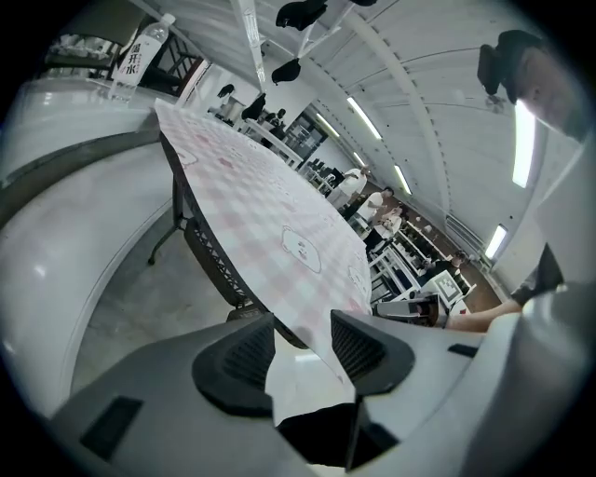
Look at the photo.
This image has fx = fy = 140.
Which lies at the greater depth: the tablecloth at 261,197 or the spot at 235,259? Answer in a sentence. Between the tablecloth at 261,197 and the spot at 235,259, the one lying at greater depth is the tablecloth at 261,197.
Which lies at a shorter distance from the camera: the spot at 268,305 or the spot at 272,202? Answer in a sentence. From the camera's viewpoint, the closer of the spot at 268,305 and the spot at 272,202 is the spot at 268,305.
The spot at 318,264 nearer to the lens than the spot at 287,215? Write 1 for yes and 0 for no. 1
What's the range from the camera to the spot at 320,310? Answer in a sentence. From the viewpoint of this photo, the spot at 320,310 is 131 mm away.
